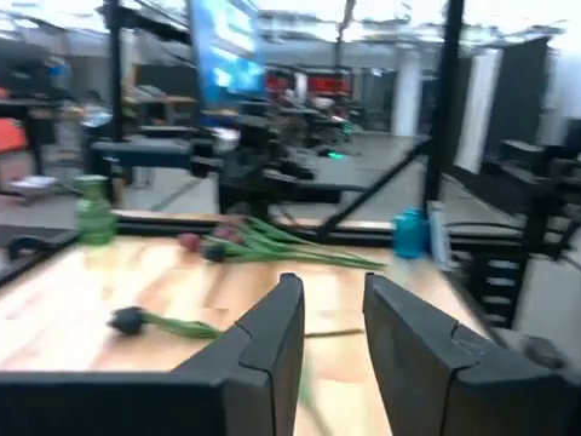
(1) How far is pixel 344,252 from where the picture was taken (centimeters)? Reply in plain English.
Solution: The camera is separated from pixel 344,252 by 81.9 cm.
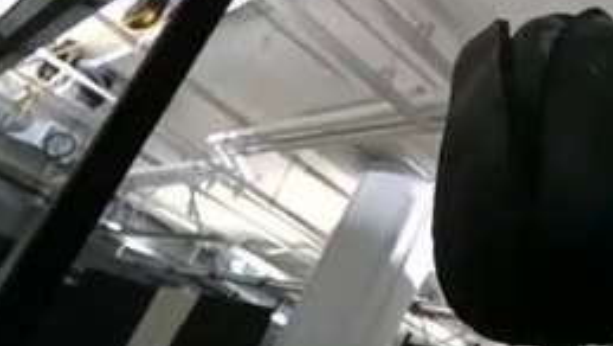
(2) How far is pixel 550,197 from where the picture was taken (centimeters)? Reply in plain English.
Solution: The camera is separated from pixel 550,197 by 9.3 cm.
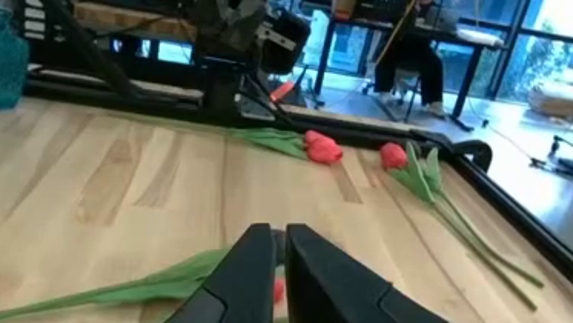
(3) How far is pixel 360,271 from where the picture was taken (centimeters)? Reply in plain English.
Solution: The camera is separated from pixel 360,271 by 8.3 cm.
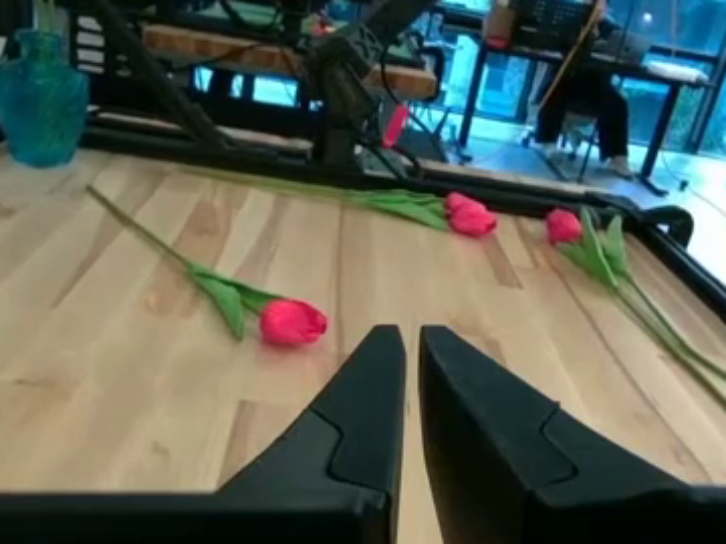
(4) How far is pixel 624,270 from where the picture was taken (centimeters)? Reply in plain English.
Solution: The camera is separated from pixel 624,270 by 63.6 cm.
